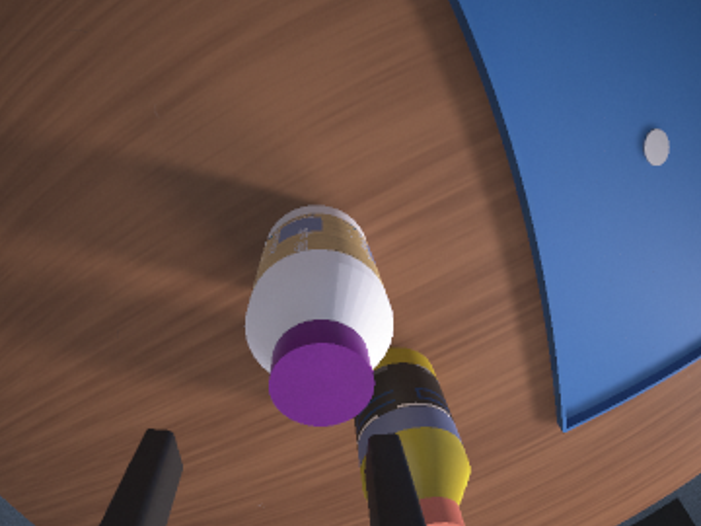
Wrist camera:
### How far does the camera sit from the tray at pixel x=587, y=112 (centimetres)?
approx. 19.4 cm

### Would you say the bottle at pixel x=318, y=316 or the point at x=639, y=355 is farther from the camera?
the point at x=639, y=355

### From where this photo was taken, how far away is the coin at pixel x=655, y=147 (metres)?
approx. 0.201 m

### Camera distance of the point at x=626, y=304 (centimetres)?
approx. 24.0 cm

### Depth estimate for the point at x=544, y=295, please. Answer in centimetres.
approx. 22.7 cm

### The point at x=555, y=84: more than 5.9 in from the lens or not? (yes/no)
yes

